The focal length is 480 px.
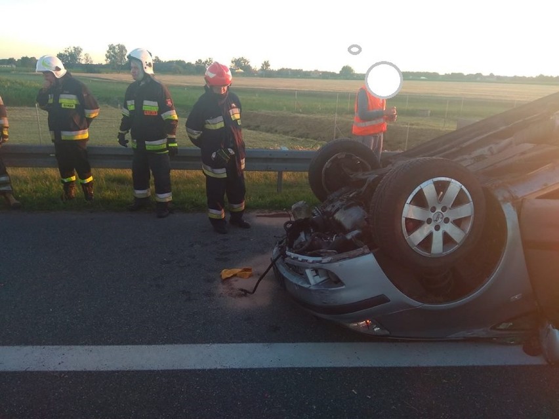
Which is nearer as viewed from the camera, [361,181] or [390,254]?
[390,254]

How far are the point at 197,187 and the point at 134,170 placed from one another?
3.94 ft

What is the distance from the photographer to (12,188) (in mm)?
6230

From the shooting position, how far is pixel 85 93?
6453 millimetres

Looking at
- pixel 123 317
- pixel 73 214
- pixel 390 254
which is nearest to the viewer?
pixel 390 254

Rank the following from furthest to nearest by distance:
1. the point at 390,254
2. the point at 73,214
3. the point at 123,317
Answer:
the point at 73,214
the point at 123,317
the point at 390,254

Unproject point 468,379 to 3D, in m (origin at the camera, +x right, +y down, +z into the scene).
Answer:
(1.11, 1.01, 2.86)

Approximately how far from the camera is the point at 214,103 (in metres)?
5.44

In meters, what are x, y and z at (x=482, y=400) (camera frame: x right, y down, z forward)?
(1.12, 1.06, 2.68)

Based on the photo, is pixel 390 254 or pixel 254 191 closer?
pixel 390 254

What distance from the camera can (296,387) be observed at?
2.77 meters

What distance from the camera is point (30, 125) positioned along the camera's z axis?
19344 mm

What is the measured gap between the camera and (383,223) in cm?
283

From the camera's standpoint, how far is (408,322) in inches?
119

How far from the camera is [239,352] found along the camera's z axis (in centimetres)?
312

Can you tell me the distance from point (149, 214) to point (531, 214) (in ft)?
14.8

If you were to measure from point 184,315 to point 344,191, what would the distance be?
1646 mm

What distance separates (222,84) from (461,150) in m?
2.69

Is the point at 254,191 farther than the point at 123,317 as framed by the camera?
Yes

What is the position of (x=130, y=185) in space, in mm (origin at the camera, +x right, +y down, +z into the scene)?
(-2257, -357, 7320)

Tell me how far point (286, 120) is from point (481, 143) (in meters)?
22.2

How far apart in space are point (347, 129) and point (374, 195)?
1899cm

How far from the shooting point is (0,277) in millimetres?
4180
